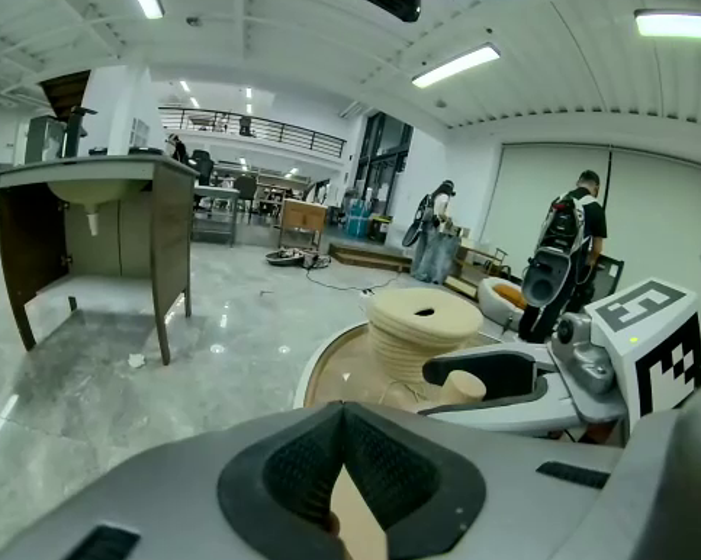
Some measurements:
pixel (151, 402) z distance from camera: 0.5 m.
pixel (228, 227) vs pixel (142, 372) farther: Pixel (228, 227).
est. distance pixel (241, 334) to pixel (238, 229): 2.6 m.
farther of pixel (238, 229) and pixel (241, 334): Pixel (238, 229).
